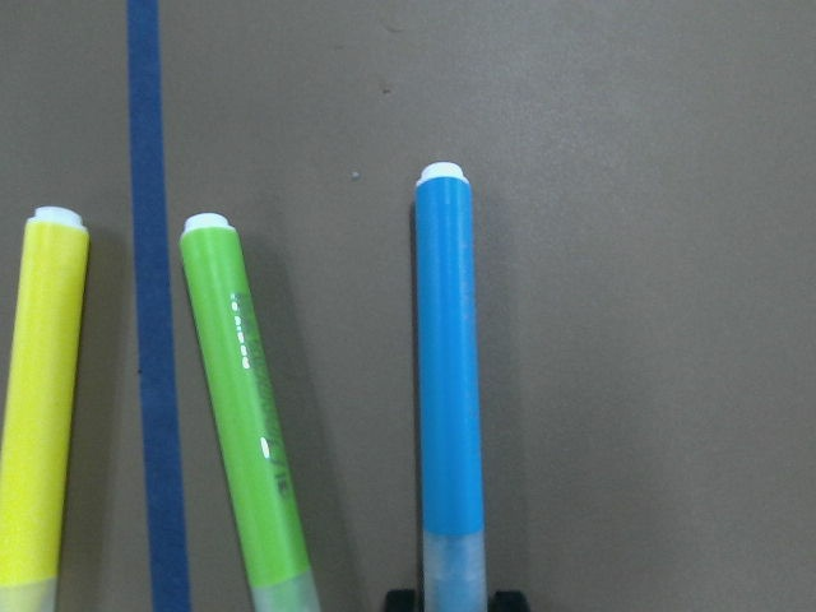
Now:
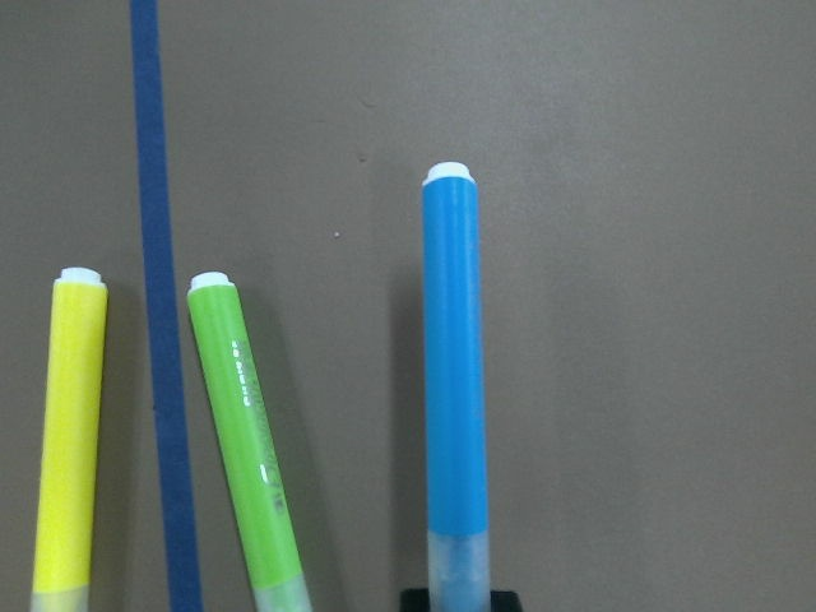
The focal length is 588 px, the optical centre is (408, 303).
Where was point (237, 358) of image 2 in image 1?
[236, 313]
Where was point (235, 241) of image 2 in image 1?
[237, 182]
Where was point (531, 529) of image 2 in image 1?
[582, 522]
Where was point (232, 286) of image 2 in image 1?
[232, 230]
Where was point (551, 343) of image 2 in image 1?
[607, 303]
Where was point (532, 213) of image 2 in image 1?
[584, 153]
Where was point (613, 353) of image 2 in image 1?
[681, 316]
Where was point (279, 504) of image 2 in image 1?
[284, 485]
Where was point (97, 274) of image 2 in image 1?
[77, 216]
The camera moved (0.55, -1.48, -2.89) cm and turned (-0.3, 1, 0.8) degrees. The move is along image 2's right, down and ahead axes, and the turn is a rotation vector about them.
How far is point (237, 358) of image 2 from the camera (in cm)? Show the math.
In image 1: (236, 313)
Lens distortion: small
Without the rotation = (236, 313) rotated by (0.3, -1, -0.8) degrees = (225, 312)
Parallax in y = 312 − 358 = -46 px
Pixels from centre = 312 − 303 = 9 px
Depth = (focal length × move down − pixels from centre × move ahead) / parallax = (588 × (-1.48) − 9 × (-2.89)) / (-46) = (-870.24 − (-26.01)) / (-46) = -844.23 / (-46) = 18.4 cm
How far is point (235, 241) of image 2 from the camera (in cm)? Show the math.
In image 1: (237, 182)
Lens distortion: small
Without the rotation = (237, 182) rotated by (0.3, -1, -0.8) degrees = (224, 181)
Parallax in y = 181 − 241 = -60 px
Pixels from centre = 181 − 303 = -122 px
Depth = (focal length × move down − pixels from centre × move ahead) / parallax = (588 × (-1.48) − (-122) × (-2.89)) / (-60) = (-870.24 − 352.58) / (-60) = -1222.82 / (-60) = 20.4 cm
